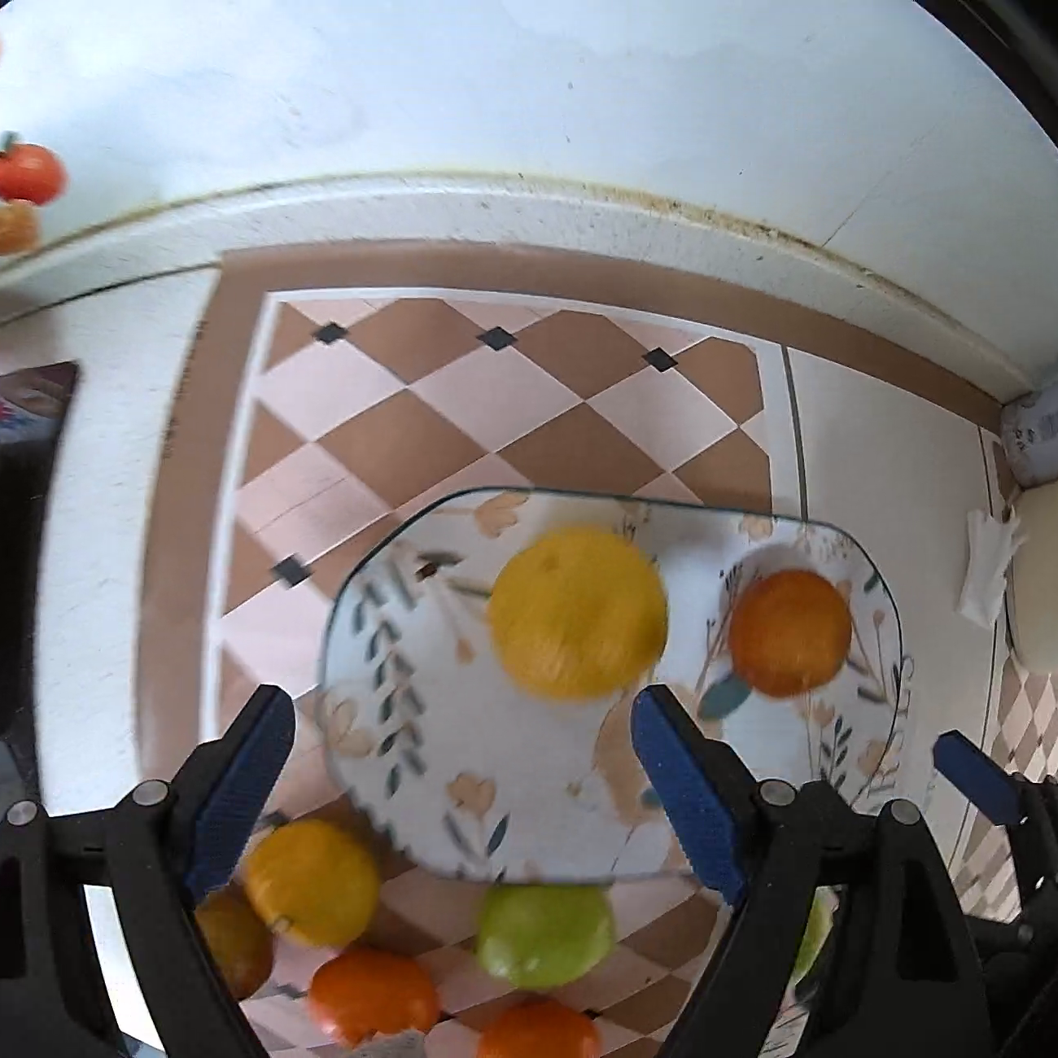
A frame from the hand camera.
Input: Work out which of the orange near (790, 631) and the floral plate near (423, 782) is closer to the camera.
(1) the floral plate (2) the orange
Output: (2) the orange
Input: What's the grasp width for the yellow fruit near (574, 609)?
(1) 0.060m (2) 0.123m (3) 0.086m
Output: (1) 0.060m
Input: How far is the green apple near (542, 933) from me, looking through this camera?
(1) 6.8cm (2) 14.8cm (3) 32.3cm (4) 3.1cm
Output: (2) 14.8cm
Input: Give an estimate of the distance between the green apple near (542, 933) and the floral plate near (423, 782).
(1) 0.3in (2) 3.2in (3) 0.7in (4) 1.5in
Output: (2) 3.2in
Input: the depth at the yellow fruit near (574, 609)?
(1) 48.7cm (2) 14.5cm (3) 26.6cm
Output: (2) 14.5cm
